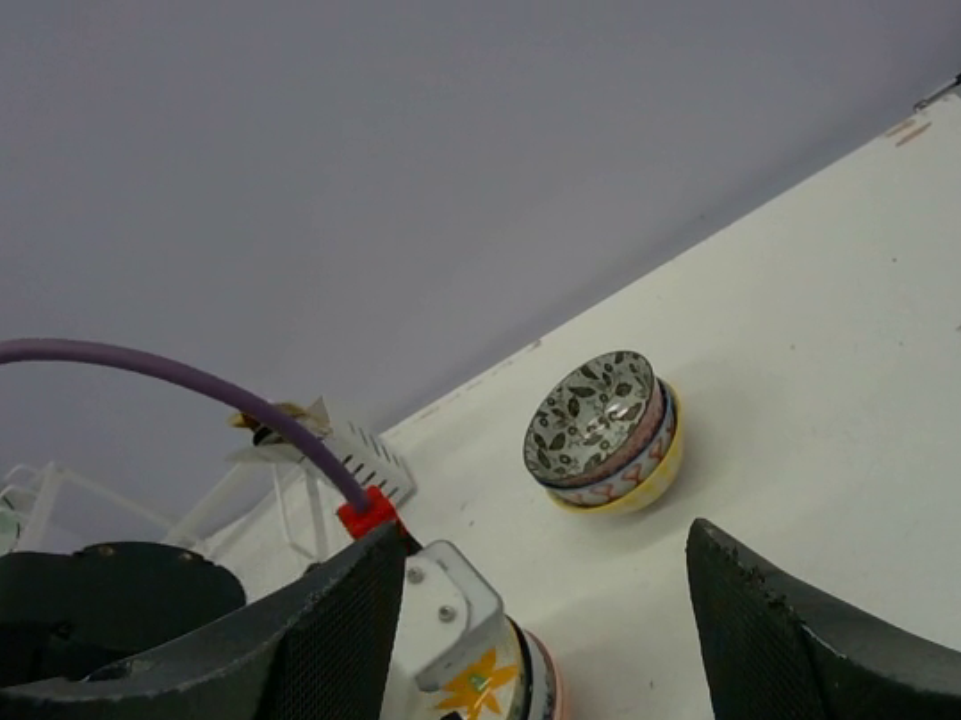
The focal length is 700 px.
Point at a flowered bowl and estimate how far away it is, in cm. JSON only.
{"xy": [599, 417], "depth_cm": 55.2}
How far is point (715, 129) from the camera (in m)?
0.638
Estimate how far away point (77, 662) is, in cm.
19.3
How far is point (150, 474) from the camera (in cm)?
90.5
